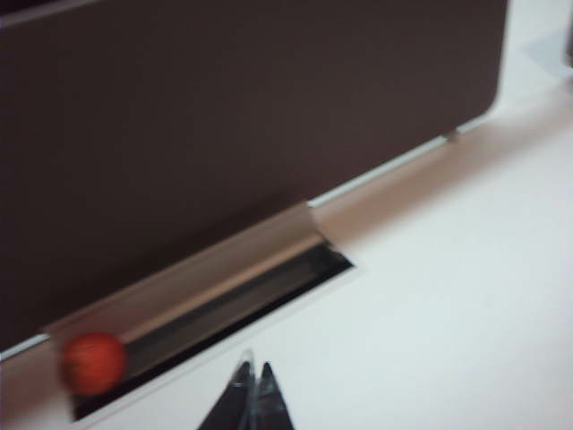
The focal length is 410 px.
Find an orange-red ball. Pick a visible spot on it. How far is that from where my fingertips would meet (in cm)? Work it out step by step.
Where the fingertips would meet: at (254, 379), depth ≈ 9.5 cm
Orange-red ball: at (94, 358), depth ≈ 44.2 cm
Forward = object depth - fingertip depth = 44.2 - 9.5 = 34.7 cm
Right of the fingertips ≈ -20.7 cm
Down from the fingertips ≈ 11.6 cm
Total distance = √(forward² + right² + down²) = √(34.7² + (-20.7)² + 11.6²) = 42.0 cm
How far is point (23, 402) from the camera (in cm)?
46.5
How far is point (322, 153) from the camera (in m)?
0.581
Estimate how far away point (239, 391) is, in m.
0.084
